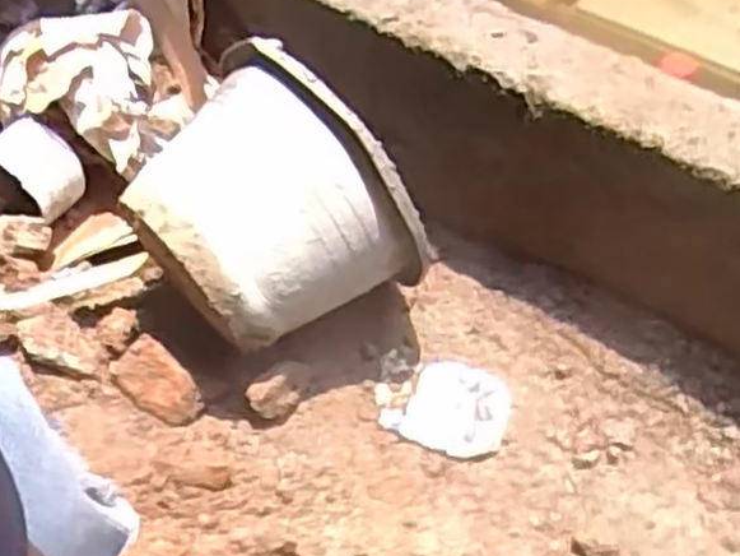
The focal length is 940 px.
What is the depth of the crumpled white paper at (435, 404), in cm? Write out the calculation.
Edge pixels: (375, 401), (511, 401)
Real span ≈ 10.7 cm
Apparent span = 511 − 375 = 136 px
Depth = focal length × real span ÷ apparent span = 940 × 10.7 ÷ 136 = 74.0 cm
